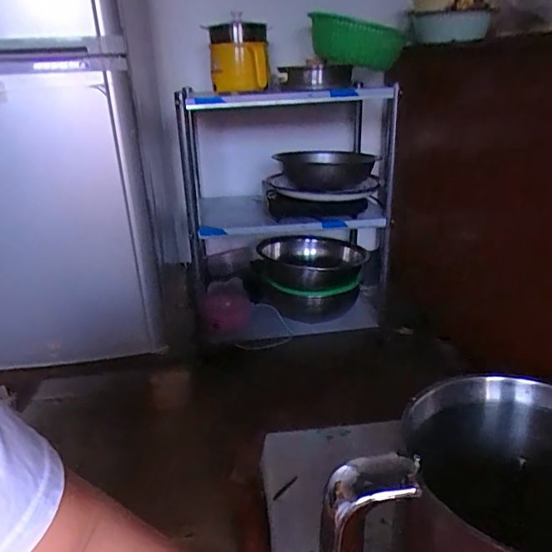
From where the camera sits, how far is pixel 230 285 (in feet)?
4.995

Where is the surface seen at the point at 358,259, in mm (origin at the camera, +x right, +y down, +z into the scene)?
(298, -58, 1725)

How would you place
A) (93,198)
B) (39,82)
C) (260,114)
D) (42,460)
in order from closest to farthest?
1. (42,460)
2. (39,82)
3. (93,198)
4. (260,114)

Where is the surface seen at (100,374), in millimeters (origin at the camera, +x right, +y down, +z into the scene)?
(-463, 260, 1265)

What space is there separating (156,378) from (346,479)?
3.498ft

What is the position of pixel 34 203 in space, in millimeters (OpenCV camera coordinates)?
(-514, -155, 1021)

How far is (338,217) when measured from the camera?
1.383m

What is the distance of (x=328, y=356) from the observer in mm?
1527

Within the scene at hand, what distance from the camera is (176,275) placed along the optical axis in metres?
1.522

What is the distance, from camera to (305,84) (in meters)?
1.356

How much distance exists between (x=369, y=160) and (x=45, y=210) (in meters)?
0.937

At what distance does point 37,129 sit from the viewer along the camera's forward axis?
3.161ft

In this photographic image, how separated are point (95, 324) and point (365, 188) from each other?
0.822m

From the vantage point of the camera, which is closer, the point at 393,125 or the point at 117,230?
the point at 117,230

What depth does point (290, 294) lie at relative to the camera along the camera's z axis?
1530 mm

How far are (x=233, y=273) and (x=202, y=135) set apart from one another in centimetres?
50.6

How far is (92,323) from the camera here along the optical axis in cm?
112.6

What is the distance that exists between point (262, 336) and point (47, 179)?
2.526ft

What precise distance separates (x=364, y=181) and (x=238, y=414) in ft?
2.469

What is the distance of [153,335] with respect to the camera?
46.83 inches

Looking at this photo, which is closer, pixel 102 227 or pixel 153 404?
pixel 102 227

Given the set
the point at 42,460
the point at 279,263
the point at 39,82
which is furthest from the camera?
the point at 279,263

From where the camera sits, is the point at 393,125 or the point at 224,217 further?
the point at 224,217
